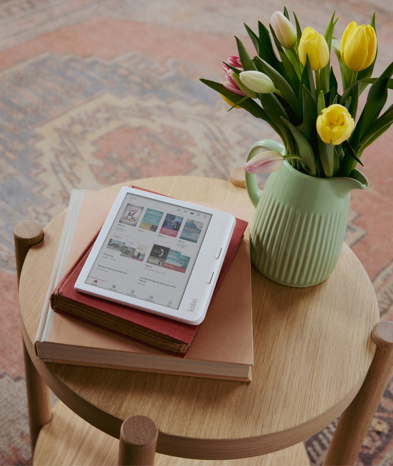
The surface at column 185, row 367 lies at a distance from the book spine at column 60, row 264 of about 8.3 inches.
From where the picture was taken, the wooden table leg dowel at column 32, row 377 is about 44.2 inches away.
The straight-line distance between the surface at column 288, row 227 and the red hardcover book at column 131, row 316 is 8.8 inches.
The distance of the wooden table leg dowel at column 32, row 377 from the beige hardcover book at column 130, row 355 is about 11.6 inches.
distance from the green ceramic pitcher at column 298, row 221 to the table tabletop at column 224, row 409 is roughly 9.5 inches
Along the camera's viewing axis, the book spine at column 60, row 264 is 38.2 inches out.
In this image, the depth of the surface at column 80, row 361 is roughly 35.7 inches.
